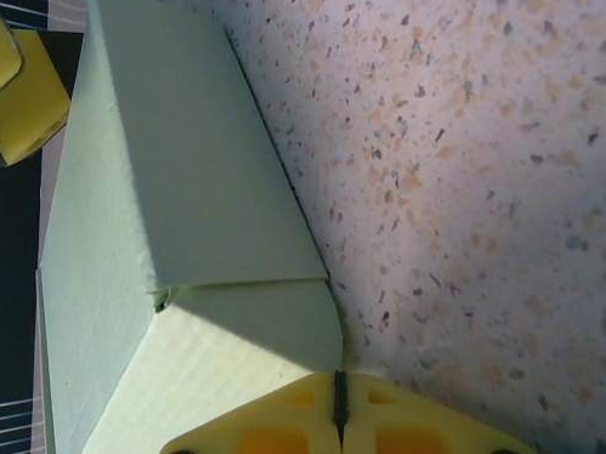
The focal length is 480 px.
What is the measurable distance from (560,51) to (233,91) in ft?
0.30

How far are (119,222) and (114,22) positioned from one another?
6.3 centimetres

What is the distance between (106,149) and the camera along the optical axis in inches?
4.68

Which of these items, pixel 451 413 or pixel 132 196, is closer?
pixel 451 413

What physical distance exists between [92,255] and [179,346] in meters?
0.05

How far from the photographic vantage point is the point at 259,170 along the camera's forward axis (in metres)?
0.12

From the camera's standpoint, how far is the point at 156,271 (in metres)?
0.09

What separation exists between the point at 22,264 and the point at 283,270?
639mm

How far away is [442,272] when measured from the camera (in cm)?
8.5

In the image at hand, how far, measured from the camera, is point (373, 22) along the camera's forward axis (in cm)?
10.1

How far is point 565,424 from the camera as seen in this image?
0.217 ft

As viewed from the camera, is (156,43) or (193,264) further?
(156,43)

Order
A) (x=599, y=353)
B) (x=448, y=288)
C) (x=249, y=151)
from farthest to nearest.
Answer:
1. (x=249, y=151)
2. (x=448, y=288)
3. (x=599, y=353)

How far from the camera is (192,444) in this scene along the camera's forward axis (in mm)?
66

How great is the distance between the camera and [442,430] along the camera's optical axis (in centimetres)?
6.8

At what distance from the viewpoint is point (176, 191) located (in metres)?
0.10

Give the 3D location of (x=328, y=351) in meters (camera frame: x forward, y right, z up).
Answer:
(0.101, 0.005, -0.026)

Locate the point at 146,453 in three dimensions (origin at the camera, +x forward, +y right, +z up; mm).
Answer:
(134, -43, -62)

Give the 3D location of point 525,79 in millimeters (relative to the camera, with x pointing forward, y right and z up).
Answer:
(72, 35, 23)

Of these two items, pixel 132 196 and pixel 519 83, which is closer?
pixel 519 83

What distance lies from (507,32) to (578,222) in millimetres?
33

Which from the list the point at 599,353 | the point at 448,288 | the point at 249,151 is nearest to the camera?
the point at 599,353
